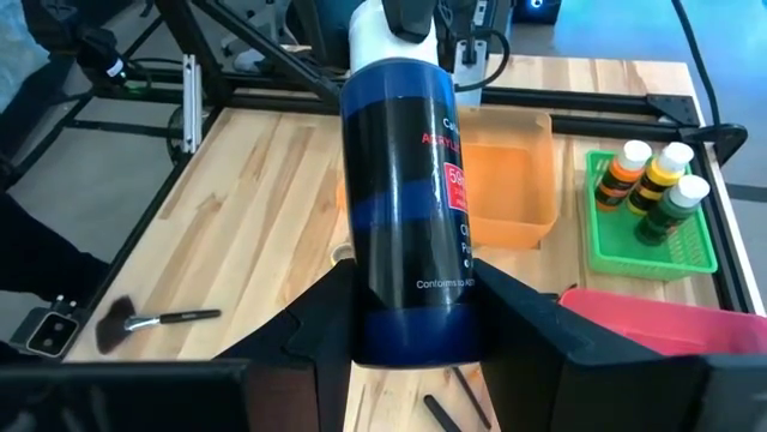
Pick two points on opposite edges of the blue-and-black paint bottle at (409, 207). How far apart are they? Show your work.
Physical span ≈ 8.5 cm
Edge pixels: (401, 42), (418, 366)
Span in the image = √((418 - 401)² + (366 - 42)²) = 324 px
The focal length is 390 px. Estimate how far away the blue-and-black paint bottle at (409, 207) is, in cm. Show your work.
Depth = focal length · physical span / span in the image = 390 · 8.5 / 324 = 10.2 cm
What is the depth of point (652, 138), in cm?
54.7
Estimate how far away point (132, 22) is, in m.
2.571
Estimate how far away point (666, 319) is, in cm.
38.4
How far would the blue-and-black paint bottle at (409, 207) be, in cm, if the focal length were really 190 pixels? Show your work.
Depth = focal length · physical span / span in the image = 190 · 8.5 / 324 = 5.0 cm
